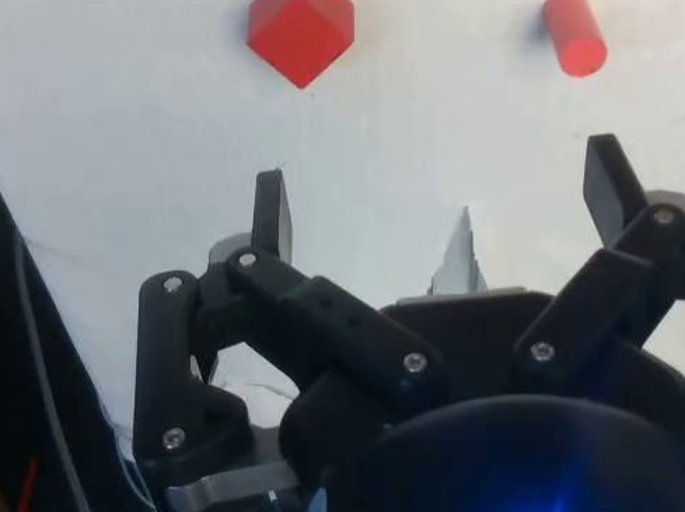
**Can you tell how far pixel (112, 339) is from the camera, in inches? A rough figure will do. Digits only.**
32

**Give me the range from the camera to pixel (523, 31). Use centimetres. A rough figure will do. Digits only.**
59

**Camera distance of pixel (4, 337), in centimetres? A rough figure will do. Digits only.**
143

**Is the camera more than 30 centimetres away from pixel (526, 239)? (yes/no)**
Yes.

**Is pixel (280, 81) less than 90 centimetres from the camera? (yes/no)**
Yes.

